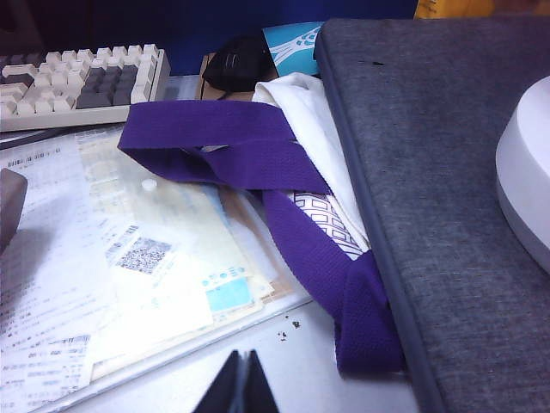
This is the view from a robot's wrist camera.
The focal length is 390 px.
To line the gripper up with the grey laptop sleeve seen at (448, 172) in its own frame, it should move 11.2cm to the right and 3.1cm down.
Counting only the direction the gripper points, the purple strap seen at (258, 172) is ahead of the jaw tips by 17.3cm.
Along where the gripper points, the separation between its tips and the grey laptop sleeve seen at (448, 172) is 16.3cm.
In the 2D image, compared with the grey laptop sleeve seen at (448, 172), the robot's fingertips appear lower.
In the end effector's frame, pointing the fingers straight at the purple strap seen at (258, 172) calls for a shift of 0.9cm to the left and 3.7cm down.
